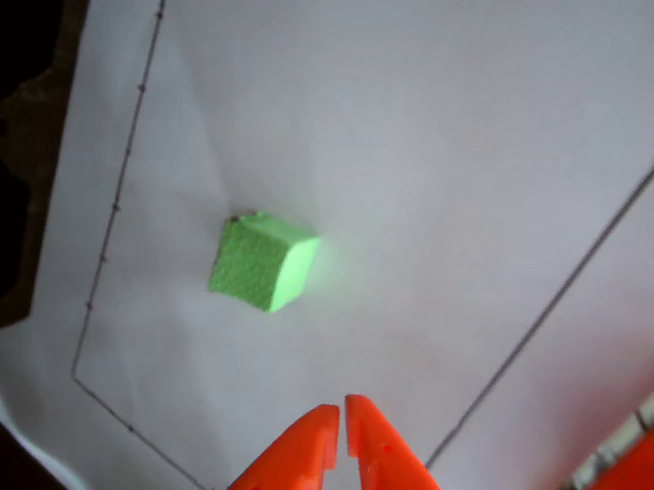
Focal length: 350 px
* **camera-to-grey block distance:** not in view
* **the surface at (487, 249) z distance from camera:** 14 centimeters
* **block pixel:** (263, 261)
* **measured depth of the surface at (205, 453):** 21 centimeters
